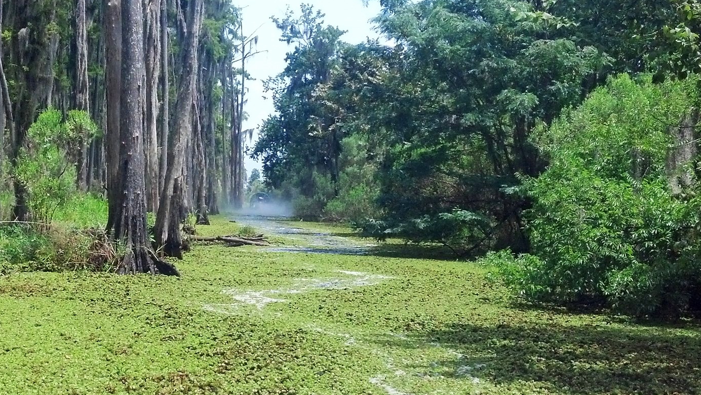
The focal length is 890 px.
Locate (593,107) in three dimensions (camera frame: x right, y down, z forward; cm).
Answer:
(335, -125, 1288)

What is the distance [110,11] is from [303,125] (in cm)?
3455

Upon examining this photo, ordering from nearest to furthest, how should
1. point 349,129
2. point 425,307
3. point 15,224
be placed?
point 425,307 < point 15,224 < point 349,129

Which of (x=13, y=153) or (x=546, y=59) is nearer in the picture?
(x=546, y=59)

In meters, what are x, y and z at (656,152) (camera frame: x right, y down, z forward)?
(3.51, -0.52, 10.77)

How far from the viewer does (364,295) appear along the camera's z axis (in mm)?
10098

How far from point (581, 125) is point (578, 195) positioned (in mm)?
3290

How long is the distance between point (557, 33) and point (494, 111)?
2.02m

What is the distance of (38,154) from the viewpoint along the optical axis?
14.5 m

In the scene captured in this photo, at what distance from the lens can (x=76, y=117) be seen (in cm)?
1688

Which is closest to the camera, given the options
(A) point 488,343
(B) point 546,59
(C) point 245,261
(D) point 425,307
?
(A) point 488,343

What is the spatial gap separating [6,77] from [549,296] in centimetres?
2219

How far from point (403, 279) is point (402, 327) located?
447 centimetres

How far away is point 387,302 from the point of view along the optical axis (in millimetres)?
9582

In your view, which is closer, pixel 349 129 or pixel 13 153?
pixel 13 153

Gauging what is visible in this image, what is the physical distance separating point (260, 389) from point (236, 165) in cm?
5152

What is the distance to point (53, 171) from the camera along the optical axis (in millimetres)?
14160

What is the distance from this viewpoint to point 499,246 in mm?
17919

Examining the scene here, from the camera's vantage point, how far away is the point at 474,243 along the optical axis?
18501mm

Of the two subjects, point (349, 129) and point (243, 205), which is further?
point (243, 205)

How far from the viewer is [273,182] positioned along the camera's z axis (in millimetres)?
55721

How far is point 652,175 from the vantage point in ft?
34.9

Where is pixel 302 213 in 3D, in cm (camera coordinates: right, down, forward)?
(-275, 91, 5064)
